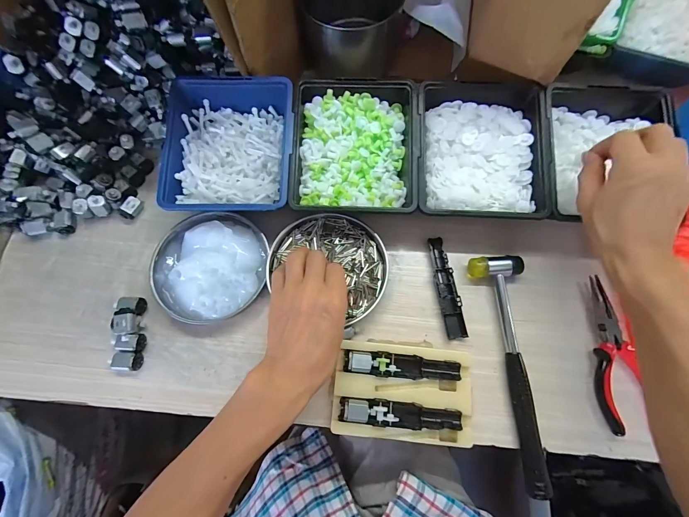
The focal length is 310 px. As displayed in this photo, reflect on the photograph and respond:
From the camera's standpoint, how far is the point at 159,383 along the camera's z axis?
341 millimetres

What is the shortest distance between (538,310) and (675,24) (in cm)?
42.9

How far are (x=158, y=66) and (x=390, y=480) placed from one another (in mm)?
592

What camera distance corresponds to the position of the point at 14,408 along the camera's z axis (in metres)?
0.38

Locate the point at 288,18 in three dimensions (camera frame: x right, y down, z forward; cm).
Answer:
(-7.1, -30.7, 39.9)

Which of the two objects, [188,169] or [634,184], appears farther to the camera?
[188,169]

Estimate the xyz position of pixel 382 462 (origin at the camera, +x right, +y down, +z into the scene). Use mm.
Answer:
(46, 247, 379)

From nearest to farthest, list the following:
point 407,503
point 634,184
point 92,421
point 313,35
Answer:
1. point 634,184
2. point 407,503
3. point 313,35
4. point 92,421

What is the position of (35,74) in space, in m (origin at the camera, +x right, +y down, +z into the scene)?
(-0.370, -0.220, 0.376)

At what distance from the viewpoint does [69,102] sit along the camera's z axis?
1.284ft

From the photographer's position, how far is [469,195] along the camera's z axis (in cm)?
35.7

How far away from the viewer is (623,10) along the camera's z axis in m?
0.38

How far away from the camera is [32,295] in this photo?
14.61 inches

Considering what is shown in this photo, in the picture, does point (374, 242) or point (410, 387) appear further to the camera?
point (374, 242)

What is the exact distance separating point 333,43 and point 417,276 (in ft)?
1.10

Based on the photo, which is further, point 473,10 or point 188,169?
point 473,10

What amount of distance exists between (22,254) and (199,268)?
0.791 feet

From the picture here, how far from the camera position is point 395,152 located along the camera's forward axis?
38.2 centimetres

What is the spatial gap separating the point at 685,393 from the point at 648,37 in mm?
466

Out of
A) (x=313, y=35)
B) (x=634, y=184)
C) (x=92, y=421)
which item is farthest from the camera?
(x=92, y=421)

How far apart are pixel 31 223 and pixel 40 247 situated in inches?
1.21

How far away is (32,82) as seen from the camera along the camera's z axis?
380mm

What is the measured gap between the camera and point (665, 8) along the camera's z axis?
0.41 m
